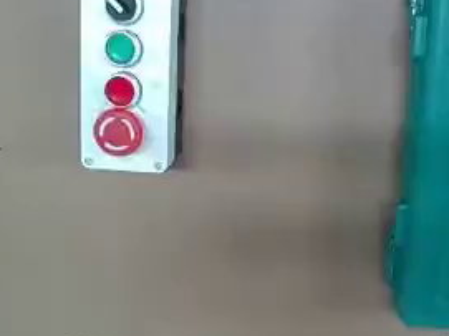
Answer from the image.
Q1. I'm curious how wide the larger red emergency stop button at (116, 128) is.
1) 3.8 cm 2) 2.4 cm
A1. 1

